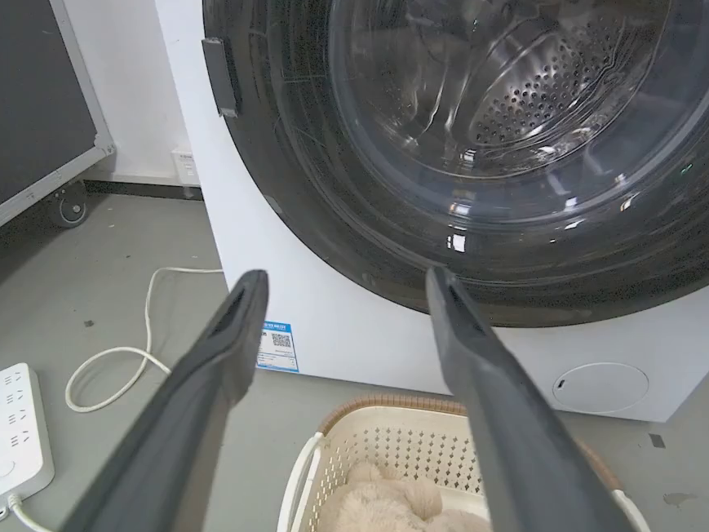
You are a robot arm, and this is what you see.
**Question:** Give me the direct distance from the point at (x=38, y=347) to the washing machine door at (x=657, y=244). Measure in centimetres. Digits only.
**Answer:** 93.0

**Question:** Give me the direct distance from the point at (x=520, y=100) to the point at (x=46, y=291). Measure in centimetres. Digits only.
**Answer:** 96.3

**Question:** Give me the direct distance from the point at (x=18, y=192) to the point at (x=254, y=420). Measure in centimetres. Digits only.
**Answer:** 72.3

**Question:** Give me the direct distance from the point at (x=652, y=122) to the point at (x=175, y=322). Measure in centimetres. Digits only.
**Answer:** 76.0

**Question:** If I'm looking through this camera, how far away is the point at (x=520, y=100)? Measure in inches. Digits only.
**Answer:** 14.1

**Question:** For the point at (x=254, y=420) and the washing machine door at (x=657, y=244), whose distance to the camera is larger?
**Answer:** point at (x=254, y=420)

